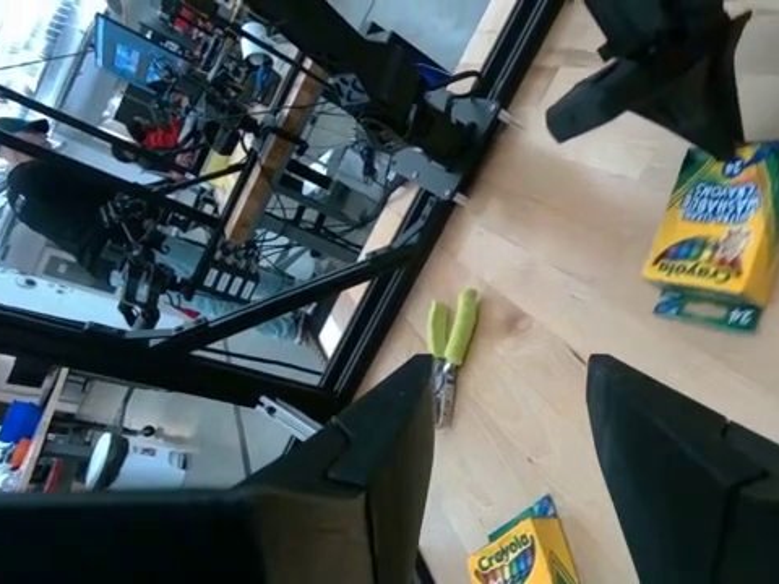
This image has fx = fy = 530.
1. left or right to line up w/ the yellow-and-green cardboard crayon box at pixel x=526, y=558?
Right, judging by the image.
2. how far forward along the tool axis is the yellow-and-green cardboard crayon box at pixel x=526, y=558 relative to the finger tips
Measure in centimetres.
Approx. 16.9 cm.
3. What vertical correction in the tool frame aligns the tool tip with the yellow-and-green cardboard crayon box at pixel x=526, y=558 in centimetres?
Nudge it 23.7 cm down.
